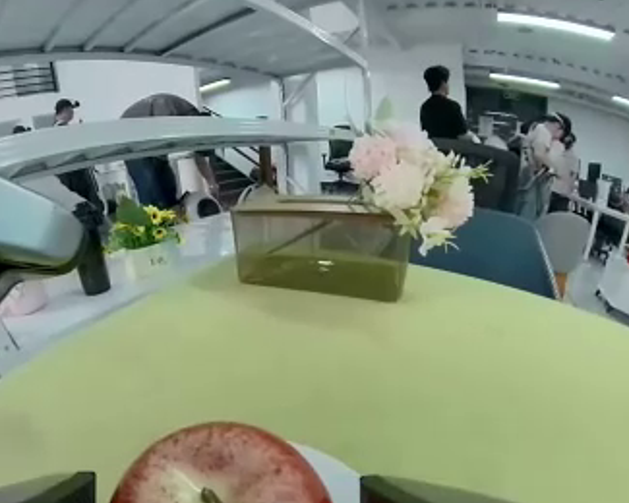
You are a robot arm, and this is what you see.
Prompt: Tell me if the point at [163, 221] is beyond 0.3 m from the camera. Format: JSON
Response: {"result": true}

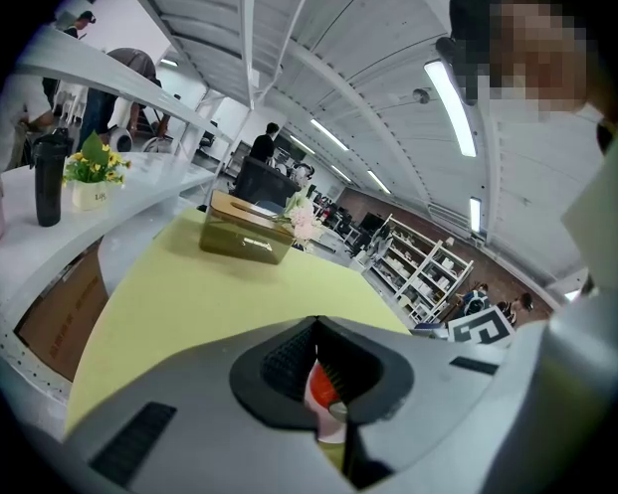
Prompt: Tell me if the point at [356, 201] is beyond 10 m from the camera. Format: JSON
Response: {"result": false}

